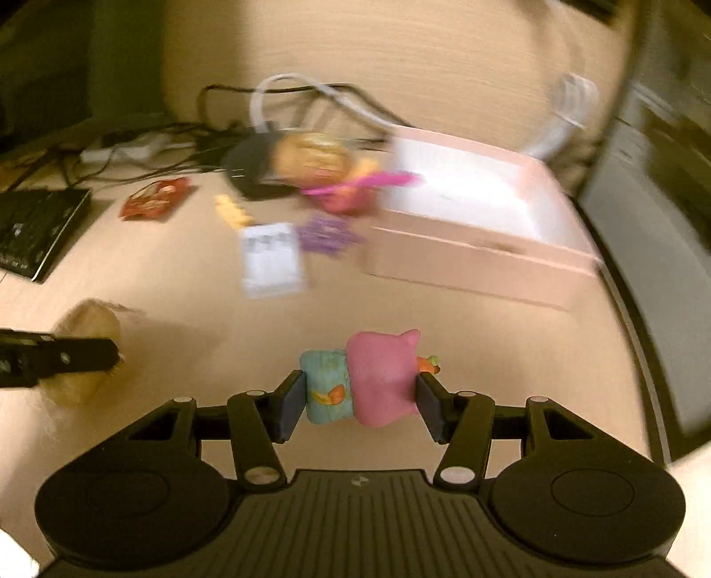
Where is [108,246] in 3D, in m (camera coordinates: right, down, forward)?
(-0.270, -0.061, 0.277)

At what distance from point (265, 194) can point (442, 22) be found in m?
0.319

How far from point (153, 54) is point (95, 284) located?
0.282 meters

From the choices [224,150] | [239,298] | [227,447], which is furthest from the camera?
[224,150]

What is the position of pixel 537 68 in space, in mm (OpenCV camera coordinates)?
(241, -323, 325)

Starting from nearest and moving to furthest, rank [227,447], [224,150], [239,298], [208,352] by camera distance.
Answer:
[227,447], [208,352], [239,298], [224,150]

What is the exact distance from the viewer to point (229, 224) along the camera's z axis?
1.016 feet

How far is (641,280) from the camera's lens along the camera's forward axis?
25.9cm

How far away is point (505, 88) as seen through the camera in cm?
35.9

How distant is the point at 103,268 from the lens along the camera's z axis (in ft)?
0.844

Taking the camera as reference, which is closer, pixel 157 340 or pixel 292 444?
pixel 292 444

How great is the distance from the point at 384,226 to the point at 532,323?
15.2cm

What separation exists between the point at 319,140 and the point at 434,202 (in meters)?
0.150

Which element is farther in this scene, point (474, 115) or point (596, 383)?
point (474, 115)

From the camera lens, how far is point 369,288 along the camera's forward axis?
27.1cm

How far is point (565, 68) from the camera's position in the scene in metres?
0.314

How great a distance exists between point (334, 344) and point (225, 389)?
0.082 meters

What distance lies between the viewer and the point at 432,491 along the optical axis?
2.09 inches

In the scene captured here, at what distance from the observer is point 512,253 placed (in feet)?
0.847

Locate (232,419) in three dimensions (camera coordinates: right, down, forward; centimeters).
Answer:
(-3.3, 3.0, 7.7)

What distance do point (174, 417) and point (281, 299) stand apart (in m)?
0.183

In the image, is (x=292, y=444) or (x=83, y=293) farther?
(x=83, y=293)

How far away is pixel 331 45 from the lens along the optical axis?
34.1 centimetres
